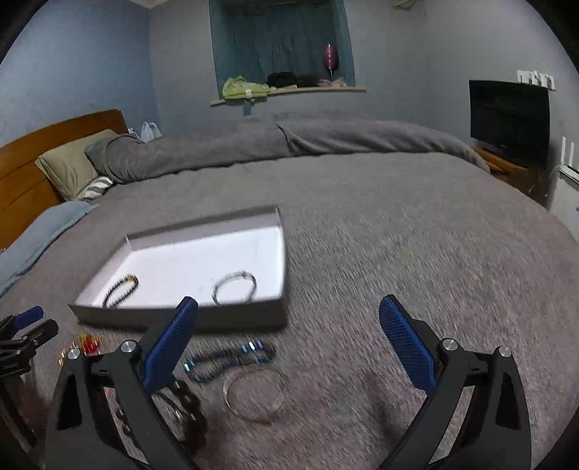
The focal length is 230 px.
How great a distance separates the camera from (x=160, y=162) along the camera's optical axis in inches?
33.00

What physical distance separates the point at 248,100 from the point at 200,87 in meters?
0.566

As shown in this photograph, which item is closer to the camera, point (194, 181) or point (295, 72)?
point (194, 181)

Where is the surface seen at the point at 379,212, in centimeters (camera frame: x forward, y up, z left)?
(34.2, 3.6, -14.5)

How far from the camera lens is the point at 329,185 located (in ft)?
1.569

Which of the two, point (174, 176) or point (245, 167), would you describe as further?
point (174, 176)

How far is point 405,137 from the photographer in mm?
683

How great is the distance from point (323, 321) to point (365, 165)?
51.8cm

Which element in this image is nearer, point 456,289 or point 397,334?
point 397,334

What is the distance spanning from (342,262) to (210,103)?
2.412 meters

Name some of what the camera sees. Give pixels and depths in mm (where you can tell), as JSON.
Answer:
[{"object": "dark beaded bracelet", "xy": [120, 290]}, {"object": "silver bangle", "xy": [234, 288]}, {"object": "dark screen", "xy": [509, 118]}, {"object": "shallow grey box", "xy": [210, 318], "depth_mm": 174}, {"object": "blue bead string", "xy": [227, 359]}, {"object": "clear bangle", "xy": [253, 394]}]

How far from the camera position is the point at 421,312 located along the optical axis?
6.54 inches

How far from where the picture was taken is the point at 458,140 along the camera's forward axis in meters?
0.648

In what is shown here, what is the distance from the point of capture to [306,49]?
2.113 m

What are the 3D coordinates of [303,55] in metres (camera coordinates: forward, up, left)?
(2.164, 2.265, -0.184)

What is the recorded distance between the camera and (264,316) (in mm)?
176

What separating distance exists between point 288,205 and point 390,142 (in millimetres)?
533

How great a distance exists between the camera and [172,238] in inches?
13.53
